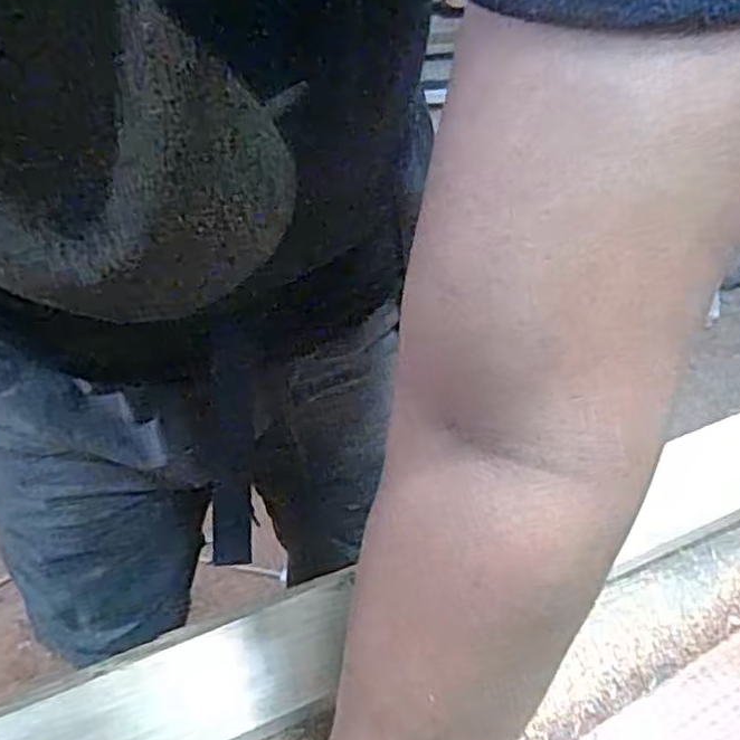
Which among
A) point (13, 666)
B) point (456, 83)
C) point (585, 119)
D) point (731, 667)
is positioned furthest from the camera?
point (13, 666)

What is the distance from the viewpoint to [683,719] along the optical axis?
394 millimetres

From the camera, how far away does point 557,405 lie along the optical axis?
183mm

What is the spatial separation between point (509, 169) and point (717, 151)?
47 millimetres

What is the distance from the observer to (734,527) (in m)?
0.589

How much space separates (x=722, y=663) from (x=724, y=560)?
166mm

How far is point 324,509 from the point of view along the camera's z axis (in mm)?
516

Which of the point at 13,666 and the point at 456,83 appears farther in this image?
the point at 13,666

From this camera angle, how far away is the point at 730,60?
15.4 centimetres

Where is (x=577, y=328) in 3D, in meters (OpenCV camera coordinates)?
(0.050, -0.010, 0.173)

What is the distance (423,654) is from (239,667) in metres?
0.311

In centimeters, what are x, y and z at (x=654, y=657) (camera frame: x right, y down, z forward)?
(21.3, 21.5, 50.8)

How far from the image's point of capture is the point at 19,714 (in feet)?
1.619

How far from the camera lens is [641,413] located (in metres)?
0.187

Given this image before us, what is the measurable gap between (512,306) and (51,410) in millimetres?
404

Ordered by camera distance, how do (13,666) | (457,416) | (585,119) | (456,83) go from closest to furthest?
1. (585,119)
2. (456,83)
3. (457,416)
4. (13,666)

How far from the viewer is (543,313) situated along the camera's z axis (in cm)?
17.5

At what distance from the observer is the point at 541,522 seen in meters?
0.193

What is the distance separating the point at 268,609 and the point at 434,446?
0.352 metres

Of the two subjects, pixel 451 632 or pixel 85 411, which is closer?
pixel 451 632

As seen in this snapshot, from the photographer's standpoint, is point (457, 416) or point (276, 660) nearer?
point (457, 416)

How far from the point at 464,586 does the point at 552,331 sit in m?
0.083

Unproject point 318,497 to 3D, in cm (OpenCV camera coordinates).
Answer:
(-3.5, 9.1, 51.5)
